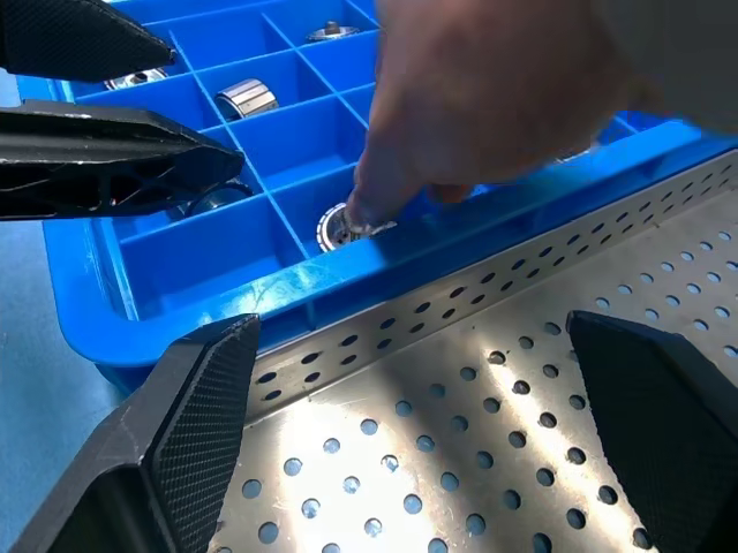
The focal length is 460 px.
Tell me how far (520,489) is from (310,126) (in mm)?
189

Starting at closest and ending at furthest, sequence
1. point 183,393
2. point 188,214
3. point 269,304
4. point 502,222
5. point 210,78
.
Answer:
point 183,393
point 269,304
point 502,222
point 188,214
point 210,78

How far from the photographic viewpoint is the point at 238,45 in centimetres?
29.3

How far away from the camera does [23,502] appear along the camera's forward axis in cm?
14.7

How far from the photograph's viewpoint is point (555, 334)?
0.664ft

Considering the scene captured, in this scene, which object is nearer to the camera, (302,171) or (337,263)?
(337,263)

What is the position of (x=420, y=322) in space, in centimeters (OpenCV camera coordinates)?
(2.3, 1.9, 18.3)

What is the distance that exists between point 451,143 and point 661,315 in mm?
169

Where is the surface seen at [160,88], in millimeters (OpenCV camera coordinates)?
(-102, -95, 232)

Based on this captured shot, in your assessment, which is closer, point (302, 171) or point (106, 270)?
point (106, 270)

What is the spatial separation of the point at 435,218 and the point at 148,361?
0.321 ft

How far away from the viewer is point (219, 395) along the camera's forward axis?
0.075 meters

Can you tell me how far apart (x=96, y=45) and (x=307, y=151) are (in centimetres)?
10.9

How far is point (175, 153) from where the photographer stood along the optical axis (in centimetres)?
11.2

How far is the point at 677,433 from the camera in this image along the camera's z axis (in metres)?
0.067

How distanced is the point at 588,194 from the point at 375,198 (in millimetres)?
97

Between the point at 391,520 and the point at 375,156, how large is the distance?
0.119m

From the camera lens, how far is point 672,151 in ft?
0.649

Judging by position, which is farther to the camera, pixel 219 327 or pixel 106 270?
pixel 106 270

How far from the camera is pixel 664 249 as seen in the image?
0.775ft

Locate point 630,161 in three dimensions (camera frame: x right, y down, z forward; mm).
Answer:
(109, -46, 186)

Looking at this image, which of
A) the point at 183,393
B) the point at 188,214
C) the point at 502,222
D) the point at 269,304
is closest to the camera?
the point at 183,393

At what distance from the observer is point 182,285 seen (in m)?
0.190
